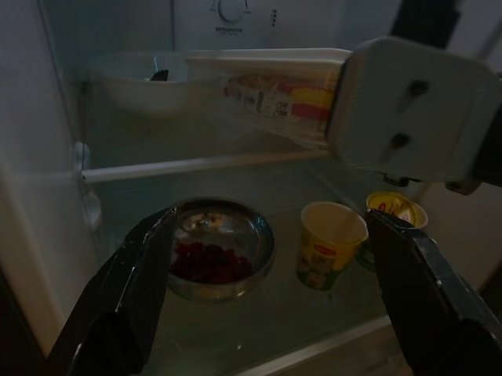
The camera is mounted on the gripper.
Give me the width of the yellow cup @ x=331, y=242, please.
The yellow cup @ x=331, y=242: about 7.0cm.
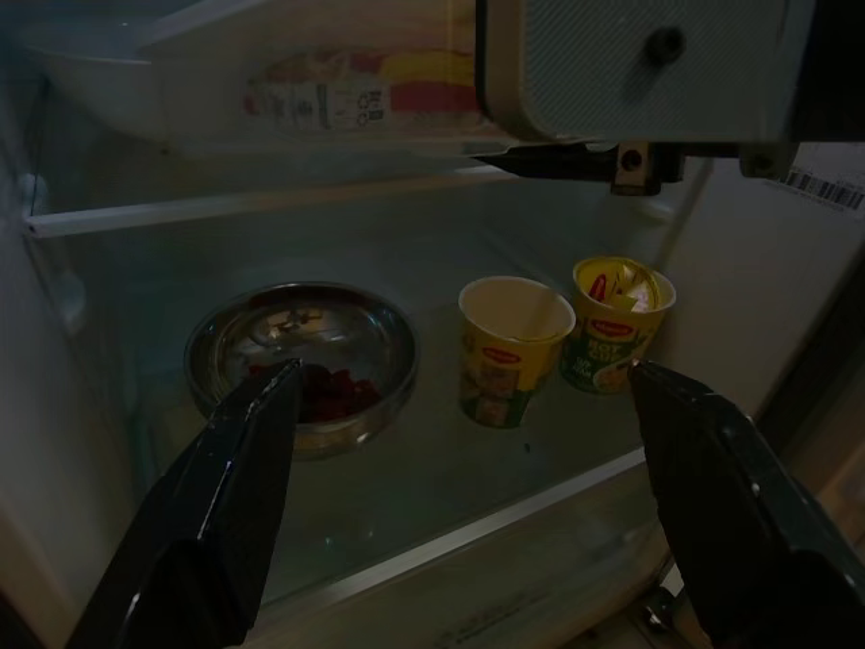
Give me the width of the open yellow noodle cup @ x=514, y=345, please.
The open yellow noodle cup @ x=514, y=345: about 7.1cm.
